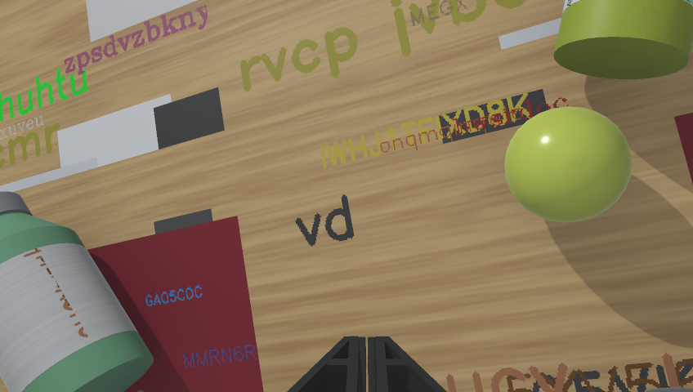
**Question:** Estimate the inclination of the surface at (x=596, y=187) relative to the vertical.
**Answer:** around 54 degrees

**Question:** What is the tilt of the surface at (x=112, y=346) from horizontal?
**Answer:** around 77 degrees

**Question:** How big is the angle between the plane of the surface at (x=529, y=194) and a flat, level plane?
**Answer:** around 56 degrees

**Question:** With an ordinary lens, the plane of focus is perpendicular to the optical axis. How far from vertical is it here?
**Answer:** around 71 degrees

